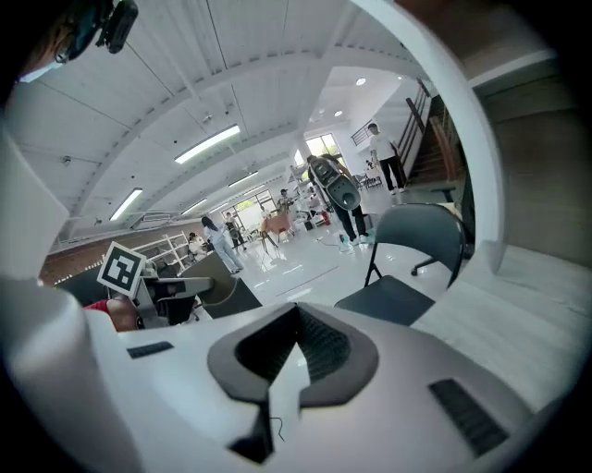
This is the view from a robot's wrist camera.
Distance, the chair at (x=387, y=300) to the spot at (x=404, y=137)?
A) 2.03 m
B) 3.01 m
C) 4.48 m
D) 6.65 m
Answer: C) 4.48 m
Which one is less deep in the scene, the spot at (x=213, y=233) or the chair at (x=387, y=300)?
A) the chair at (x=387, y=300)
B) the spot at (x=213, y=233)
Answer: A) the chair at (x=387, y=300)
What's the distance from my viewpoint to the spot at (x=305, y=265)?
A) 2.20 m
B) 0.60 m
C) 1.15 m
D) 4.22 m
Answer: A) 2.20 m
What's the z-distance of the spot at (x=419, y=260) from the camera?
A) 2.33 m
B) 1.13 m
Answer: B) 1.13 m
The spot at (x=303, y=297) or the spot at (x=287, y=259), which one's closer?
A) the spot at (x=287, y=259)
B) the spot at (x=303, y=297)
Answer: B) the spot at (x=303, y=297)
